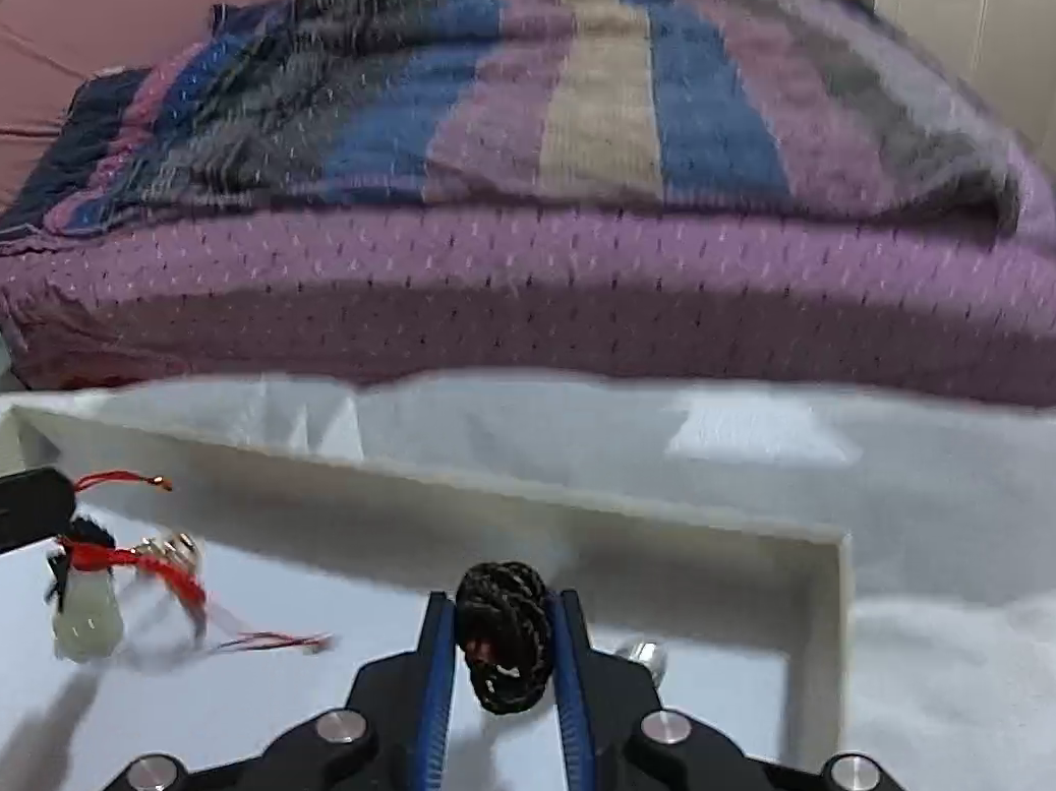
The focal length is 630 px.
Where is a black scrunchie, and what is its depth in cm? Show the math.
Location: (500, 619)
Endpoints: (499, 563), (507, 713)
Span in the image = sqrt((507 - 499)^2 + (713 - 563)^2) = 150 px
True span ≈ 2.9 cm
Depth = focal length * true span / span in the image = 630 * 2.9 / 150 = 12.2 cm
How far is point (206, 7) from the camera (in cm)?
162.7
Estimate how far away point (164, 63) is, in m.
1.132
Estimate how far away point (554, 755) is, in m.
0.157
